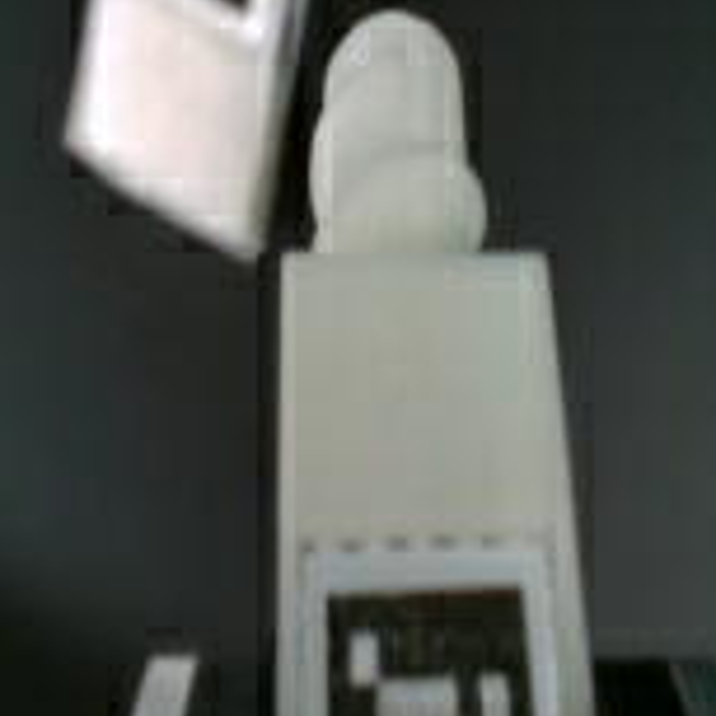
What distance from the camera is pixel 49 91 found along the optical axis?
0.15 meters

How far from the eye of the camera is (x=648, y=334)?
16.2cm

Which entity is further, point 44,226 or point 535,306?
point 44,226

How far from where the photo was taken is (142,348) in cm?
15.6

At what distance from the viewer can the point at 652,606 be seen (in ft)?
0.53

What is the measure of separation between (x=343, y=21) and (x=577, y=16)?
0.05m

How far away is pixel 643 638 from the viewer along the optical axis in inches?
6.36

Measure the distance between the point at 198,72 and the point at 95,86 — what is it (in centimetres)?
1.7

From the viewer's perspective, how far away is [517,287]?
8.1 centimetres

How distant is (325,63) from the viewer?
15.9 cm

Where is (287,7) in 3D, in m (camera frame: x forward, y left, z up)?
(0.132, 0.013, 0.036)

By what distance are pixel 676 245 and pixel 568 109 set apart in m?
0.03

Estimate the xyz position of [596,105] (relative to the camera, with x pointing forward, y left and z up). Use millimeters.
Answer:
(162, -53, 31)

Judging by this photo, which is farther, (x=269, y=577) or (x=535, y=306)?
(x=269, y=577)

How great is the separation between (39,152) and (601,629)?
0.433ft

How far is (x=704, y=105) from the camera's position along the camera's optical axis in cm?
16.3

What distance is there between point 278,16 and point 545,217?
66 mm

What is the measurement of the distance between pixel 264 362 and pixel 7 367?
5.2cm

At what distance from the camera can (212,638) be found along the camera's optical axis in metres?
0.16

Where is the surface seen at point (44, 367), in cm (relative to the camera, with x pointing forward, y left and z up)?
(15.5, 6.5, -0.1)
